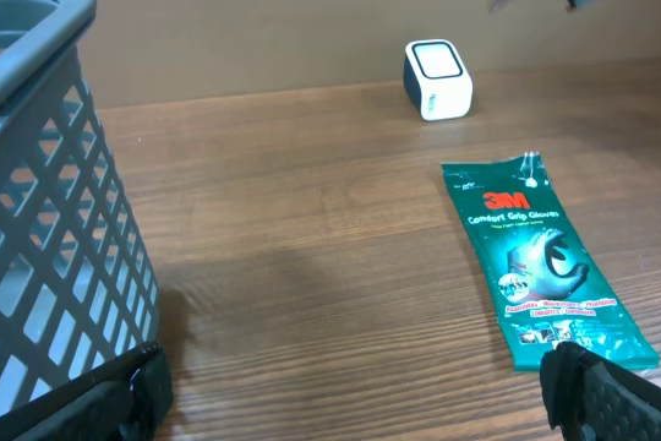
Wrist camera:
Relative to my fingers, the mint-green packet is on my right.
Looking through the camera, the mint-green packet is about 39.6 centimetres away.
